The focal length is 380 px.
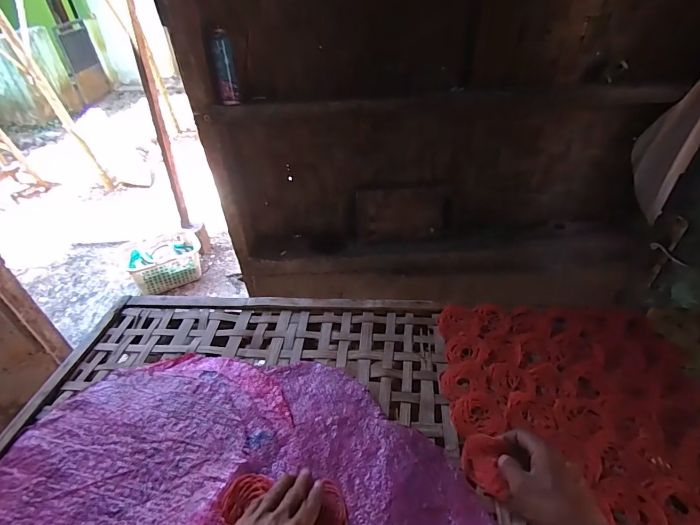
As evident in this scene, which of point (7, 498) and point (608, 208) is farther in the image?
point (608, 208)

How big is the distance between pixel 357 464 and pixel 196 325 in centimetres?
39.0

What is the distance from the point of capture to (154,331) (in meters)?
0.69

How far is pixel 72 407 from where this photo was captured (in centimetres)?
55.1

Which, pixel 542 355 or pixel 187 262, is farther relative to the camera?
pixel 187 262

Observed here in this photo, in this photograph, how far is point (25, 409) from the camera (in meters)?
0.55

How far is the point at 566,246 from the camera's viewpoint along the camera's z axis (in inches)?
40.23

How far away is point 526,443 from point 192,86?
2.805 ft

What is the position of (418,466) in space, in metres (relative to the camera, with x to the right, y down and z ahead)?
(0.085, 0.255, 0.470)

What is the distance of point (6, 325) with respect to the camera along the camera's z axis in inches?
43.64

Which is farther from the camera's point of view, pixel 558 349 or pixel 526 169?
pixel 526 169

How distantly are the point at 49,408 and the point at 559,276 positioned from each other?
114.8cm

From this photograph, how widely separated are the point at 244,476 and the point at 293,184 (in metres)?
0.71

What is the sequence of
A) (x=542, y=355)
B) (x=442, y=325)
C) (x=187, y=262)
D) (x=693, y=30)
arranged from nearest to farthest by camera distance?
(x=542, y=355) < (x=442, y=325) < (x=693, y=30) < (x=187, y=262)

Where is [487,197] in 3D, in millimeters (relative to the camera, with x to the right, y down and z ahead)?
(363, -173, 993)

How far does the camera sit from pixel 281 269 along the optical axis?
1.06 m

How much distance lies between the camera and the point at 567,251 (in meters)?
1.02

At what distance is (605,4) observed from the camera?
2.447 feet

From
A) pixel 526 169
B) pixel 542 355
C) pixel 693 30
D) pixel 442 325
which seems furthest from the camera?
pixel 526 169

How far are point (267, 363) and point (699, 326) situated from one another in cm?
70.2

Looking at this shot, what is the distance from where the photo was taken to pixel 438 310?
67.7 centimetres

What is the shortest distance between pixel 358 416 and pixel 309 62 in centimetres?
72.7

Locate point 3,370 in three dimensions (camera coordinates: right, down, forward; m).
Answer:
(-1.037, 0.322, 1.124)
